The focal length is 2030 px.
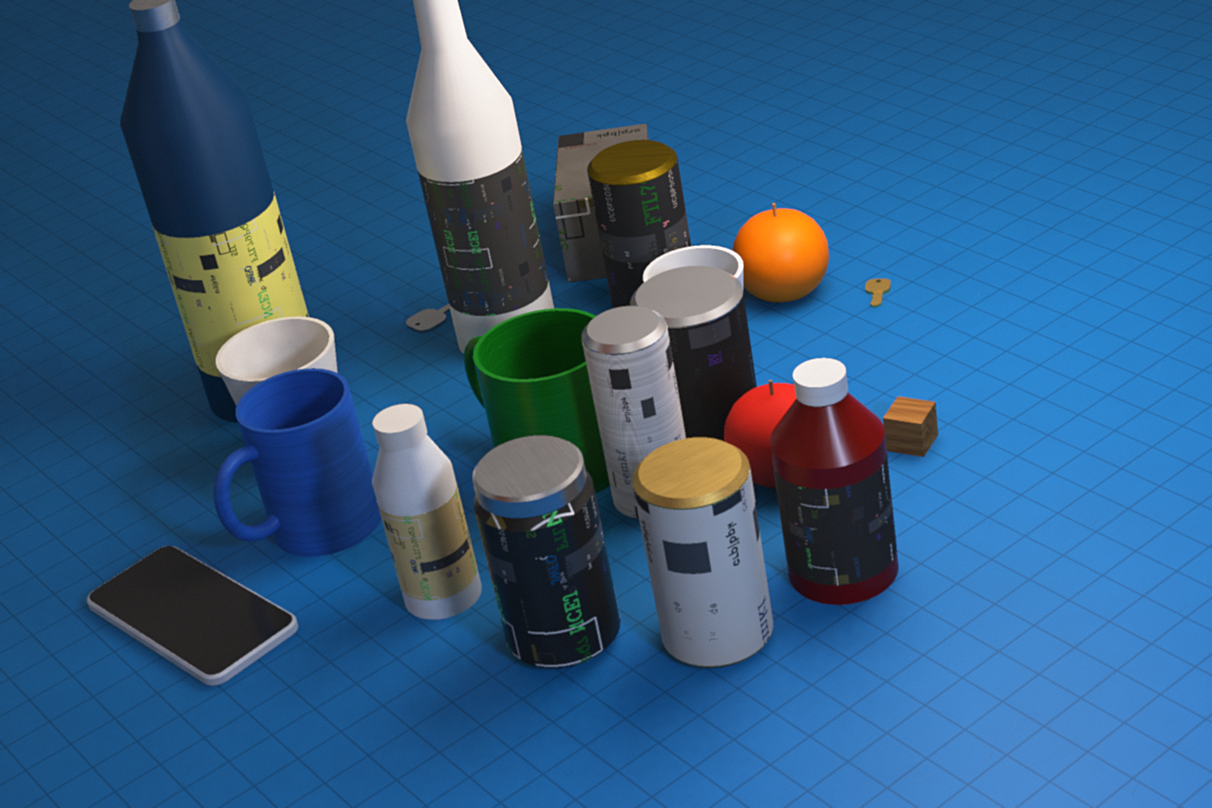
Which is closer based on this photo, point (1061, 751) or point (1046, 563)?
point (1061, 751)

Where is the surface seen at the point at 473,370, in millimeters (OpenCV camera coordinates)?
(-90, -23, 1387)

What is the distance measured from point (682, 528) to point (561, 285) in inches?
19.60

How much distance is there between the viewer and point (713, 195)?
5.460ft

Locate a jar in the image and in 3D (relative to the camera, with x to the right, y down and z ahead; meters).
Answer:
(545, 552), at (-0.034, 0.083, 1.140)

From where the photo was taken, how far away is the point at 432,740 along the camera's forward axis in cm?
115.9

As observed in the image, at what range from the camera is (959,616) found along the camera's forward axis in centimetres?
117.6

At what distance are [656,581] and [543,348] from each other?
0.879ft

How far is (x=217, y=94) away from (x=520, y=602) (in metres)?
0.435

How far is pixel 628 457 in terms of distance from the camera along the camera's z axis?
4.172ft

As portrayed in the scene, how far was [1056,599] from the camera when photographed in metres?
1.174

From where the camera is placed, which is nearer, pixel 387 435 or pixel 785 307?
pixel 387 435

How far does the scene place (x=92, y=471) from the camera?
1.460 metres

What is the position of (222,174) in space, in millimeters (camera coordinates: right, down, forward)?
(-260, -156, 1379)

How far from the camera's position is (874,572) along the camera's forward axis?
1.194 m

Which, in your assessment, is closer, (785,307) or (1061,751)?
(1061,751)

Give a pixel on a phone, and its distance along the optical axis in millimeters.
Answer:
[192, 614], 1282 millimeters

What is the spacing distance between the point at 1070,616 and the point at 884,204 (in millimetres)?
526

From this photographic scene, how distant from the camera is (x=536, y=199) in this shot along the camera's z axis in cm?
171.0
